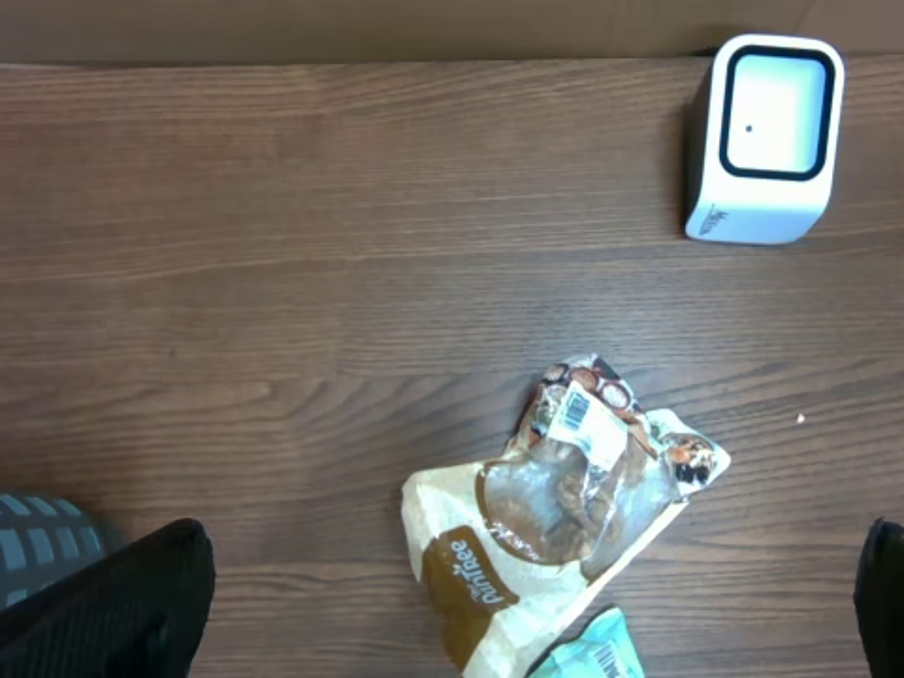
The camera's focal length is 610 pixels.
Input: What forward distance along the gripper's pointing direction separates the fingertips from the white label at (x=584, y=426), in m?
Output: around 0.268 m
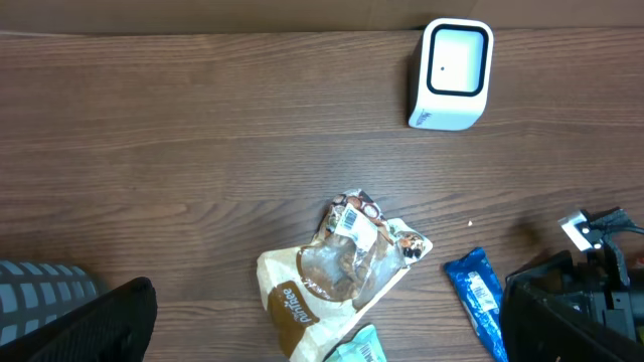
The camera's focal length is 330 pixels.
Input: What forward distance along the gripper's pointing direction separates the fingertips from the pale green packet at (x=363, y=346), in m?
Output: around 0.190 m
